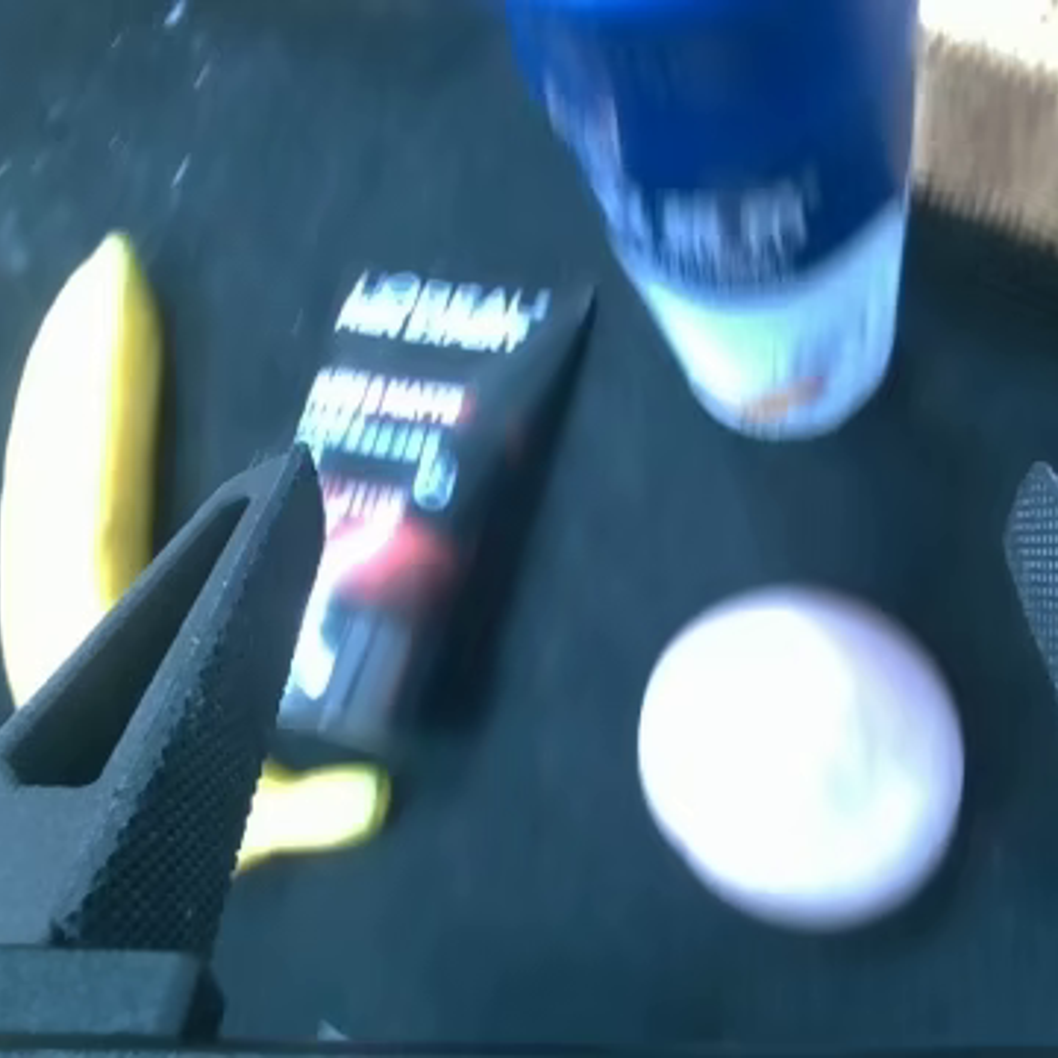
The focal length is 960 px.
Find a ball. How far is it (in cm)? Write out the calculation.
Position in the image: (800, 756)
Opposite edges: (800, 589), (800, 927)
Size in pixels = 927 - 589 = 338 px
True size ≈ 6.9 cm
Distance from the camera = focal length * true size / size in pixels = 960 * 6.9 / 338 = 19.6 cm
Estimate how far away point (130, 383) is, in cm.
27.0
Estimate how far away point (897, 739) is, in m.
0.188
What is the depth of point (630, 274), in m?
0.252
